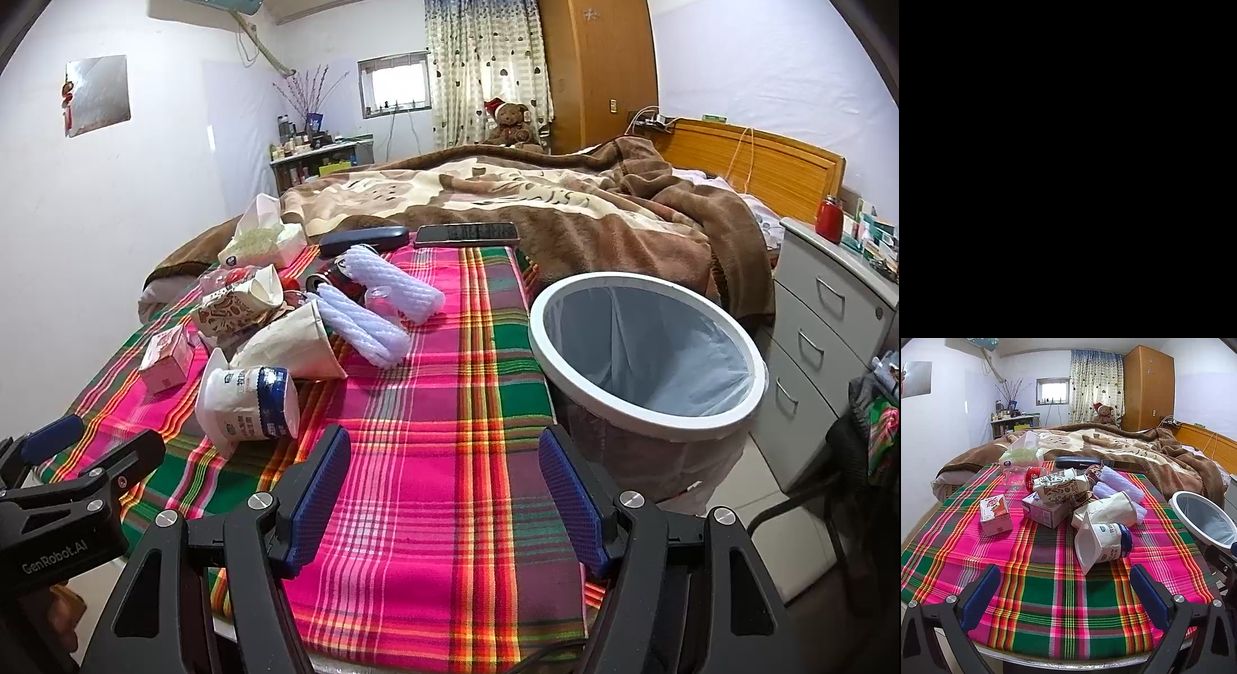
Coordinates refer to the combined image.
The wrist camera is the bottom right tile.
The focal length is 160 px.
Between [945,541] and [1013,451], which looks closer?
[945,541]

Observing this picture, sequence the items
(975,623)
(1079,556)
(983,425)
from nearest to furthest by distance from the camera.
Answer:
(975,623) → (1079,556) → (983,425)

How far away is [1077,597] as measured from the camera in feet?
0.536

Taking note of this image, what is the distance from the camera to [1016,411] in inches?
86.71

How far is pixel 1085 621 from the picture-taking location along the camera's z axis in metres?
0.138

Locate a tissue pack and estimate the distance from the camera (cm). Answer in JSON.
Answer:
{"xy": [1021, 456], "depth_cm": 47.2}

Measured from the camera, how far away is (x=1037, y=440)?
0.466 meters

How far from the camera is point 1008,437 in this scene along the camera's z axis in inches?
40.31

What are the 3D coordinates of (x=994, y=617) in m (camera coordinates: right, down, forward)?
(-0.084, 0.123, 0.132)

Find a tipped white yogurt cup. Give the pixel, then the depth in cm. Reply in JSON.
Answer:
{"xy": [1101, 542], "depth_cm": 17.7}

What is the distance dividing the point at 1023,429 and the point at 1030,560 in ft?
5.700

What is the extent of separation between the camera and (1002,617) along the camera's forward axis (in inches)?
5.26

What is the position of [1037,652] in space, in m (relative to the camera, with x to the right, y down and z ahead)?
(-0.030, 0.142, 0.105)

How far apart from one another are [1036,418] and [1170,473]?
89.48 inches

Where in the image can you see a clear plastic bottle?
(1021, 476)

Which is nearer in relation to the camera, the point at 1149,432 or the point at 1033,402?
the point at 1149,432

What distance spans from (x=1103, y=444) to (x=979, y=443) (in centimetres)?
167.3

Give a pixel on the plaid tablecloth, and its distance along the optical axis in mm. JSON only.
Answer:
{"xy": [1042, 597], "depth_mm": 162}

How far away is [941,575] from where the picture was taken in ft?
0.538

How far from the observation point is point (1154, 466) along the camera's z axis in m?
0.731

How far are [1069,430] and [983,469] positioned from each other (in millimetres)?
1273
